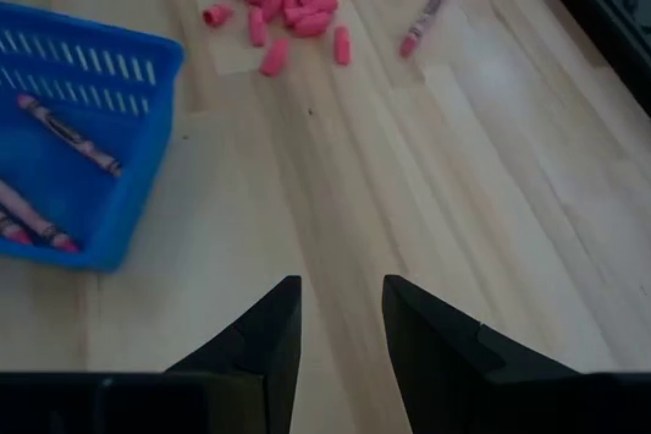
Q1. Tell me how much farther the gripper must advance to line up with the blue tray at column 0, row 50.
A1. 12.3 centimeters

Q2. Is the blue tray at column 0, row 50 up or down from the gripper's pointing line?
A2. Up

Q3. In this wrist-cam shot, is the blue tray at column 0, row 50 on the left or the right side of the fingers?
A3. Left

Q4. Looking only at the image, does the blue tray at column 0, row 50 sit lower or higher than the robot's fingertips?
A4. Higher

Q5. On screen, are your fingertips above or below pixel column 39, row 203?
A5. Below

